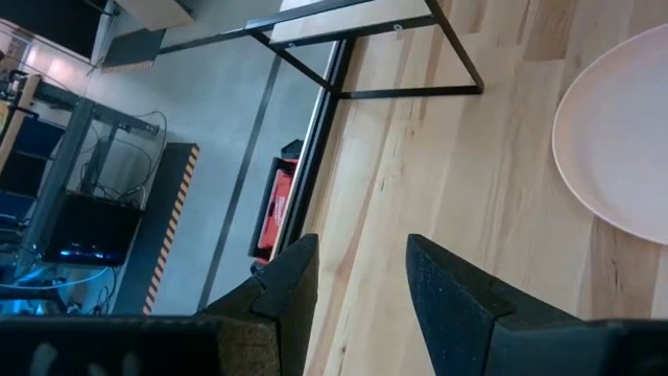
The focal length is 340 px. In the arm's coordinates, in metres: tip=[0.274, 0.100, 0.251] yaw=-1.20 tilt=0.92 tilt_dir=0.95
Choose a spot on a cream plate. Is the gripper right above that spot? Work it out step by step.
Cream plate: at (611, 120)
Going straight down, the gripper lands at: (517, 298)
Gap right in the picture: about 0.104 m
Gap up in the picture: about 0.145 m
Picture right, in the arm's axes = (cos(yaw), sin(yaw)) = (cos(-1.20), sin(-1.20)) = (0.362, -0.932)
Picture up, in the arm's axes = (-sin(yaw), cos(yaw)) = (0.932, 0.362)
Move = gap right * picture right + gap up * picture up = 0.104 * (0.362, -0.932) + 0.145 * (0.932, 0.362) = (0.173, -0.044) m
New position = tip + move = (0.274, 0.100) + (0.173, -0.044) = (0.447, 0.056) m
Length of the move = sqrt(0.173^2 + (-0.044)^2) = 0.179 m
Lined up (within 0.02 m)? 0.179 >= 0.02, so no
